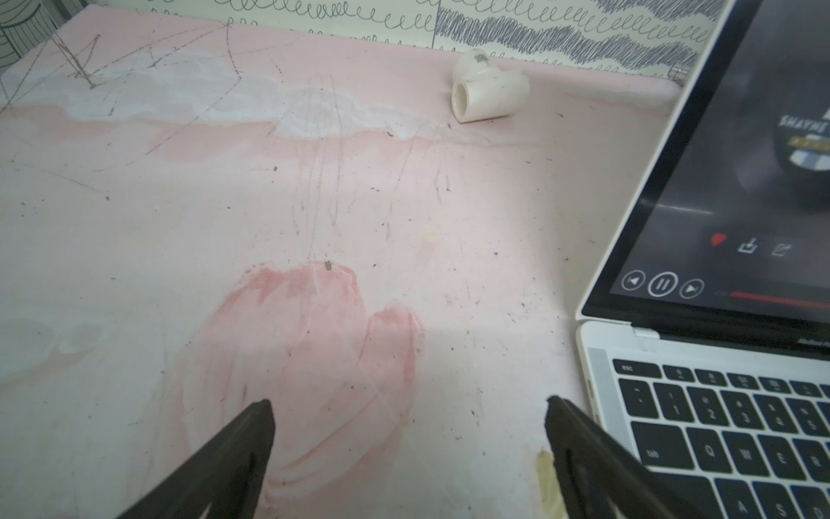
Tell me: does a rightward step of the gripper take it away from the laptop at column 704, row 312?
No.

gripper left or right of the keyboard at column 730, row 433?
left

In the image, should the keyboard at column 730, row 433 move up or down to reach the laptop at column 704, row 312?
up

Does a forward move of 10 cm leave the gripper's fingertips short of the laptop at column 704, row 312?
No.

